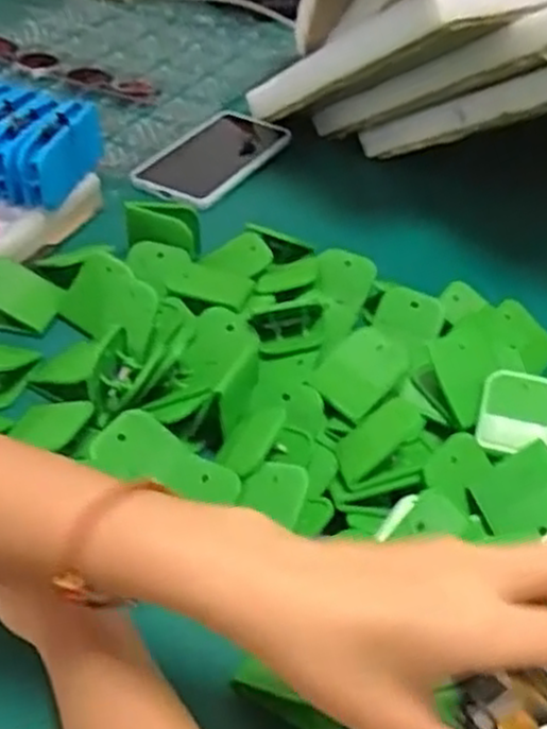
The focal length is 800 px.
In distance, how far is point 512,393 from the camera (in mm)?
466

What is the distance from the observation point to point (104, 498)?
294 mm

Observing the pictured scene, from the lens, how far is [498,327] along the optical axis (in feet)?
1.901

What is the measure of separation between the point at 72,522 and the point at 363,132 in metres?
0.597

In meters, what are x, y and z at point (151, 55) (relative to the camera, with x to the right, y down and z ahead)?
(-0.137, -0.354, 0.990)

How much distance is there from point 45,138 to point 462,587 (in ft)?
1.639

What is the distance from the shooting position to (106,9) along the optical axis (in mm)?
1039

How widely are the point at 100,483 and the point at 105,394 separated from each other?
0.617 ft

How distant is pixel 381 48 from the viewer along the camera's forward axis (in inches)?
24.81

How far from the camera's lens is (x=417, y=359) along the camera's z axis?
48.8cm

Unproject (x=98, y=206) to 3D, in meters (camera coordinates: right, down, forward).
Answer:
(-0.142, -0.128, 0.699)

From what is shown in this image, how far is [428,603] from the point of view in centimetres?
25.5

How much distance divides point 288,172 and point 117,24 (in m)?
0.355

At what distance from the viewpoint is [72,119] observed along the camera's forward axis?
65.8 centimetres

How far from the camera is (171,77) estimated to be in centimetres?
94.0

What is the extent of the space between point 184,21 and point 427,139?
1.481 feet

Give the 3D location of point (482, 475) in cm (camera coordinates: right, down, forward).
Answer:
(11.6, 6.2, 42.7)
